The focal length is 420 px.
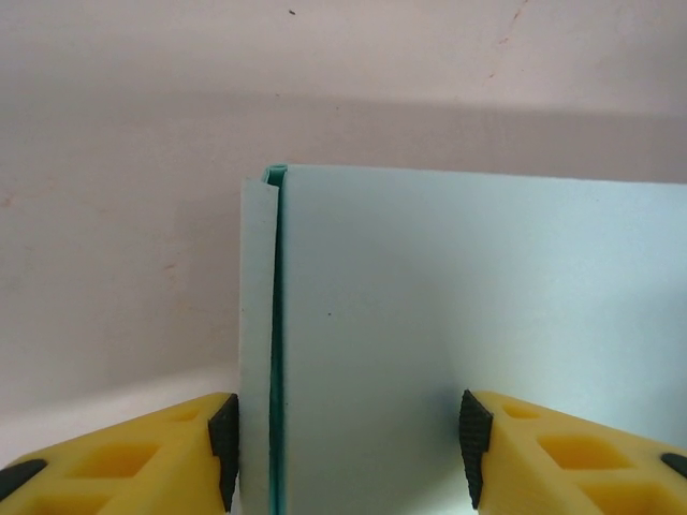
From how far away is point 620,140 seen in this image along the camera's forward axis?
0.152 meters

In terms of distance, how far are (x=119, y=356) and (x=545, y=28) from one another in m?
0.168

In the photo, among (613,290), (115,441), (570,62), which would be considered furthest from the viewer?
(570,62)

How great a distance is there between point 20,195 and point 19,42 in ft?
0.125

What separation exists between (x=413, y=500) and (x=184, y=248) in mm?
87

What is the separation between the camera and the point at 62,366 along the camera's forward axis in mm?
112

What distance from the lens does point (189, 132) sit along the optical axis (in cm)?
11.6

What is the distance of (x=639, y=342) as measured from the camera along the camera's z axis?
119 mm

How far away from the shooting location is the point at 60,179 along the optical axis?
0.357 ft

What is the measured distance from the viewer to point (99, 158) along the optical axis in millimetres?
111

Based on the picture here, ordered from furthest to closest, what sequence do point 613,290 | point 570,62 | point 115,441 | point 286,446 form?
point 570,62
point 613,290
point 286,446
point 115,441

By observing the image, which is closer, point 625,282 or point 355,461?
point 355,461

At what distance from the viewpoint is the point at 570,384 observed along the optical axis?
11.2 cm

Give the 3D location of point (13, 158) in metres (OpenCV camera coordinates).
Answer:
(-0.084, -0.025, 0.106)

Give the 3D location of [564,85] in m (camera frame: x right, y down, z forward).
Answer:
(0.076, -0.059, 0.144)

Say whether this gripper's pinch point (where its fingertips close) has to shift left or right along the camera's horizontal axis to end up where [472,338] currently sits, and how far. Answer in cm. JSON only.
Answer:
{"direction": "right", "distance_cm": 3.1}

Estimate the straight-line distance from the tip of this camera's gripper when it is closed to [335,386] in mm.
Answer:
8

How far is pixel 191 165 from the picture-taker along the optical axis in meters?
0.116

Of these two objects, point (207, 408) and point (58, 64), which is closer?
point (207, 408)

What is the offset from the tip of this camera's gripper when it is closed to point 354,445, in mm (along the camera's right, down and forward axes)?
(1, 8, 3)

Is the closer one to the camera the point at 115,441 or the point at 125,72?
the point at 115,441

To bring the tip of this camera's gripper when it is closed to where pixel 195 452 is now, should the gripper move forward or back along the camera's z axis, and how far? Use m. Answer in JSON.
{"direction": "back", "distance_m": 0.024}

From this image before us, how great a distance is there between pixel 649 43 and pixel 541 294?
4.42 inches

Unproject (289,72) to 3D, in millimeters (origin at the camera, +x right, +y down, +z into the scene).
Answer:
(-16, -53, 121)

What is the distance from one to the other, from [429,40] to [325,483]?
12.8cm

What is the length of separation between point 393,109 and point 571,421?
3.78 inches

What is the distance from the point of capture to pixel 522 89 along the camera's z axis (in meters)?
0.140
